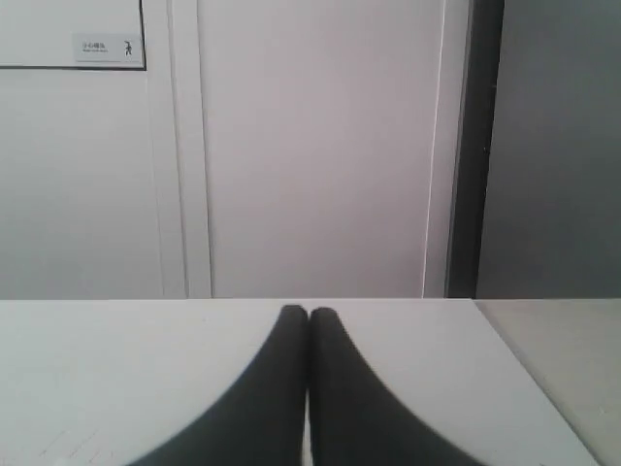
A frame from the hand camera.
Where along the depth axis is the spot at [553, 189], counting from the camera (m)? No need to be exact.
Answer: 0.77 m
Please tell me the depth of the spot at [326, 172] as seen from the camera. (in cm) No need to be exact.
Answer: 87 cm
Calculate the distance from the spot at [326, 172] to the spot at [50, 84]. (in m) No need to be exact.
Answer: 0.50 m
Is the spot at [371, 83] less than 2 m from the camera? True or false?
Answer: true
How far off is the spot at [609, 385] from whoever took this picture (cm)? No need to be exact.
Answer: 54 cm
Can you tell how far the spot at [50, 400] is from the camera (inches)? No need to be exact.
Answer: 21 in
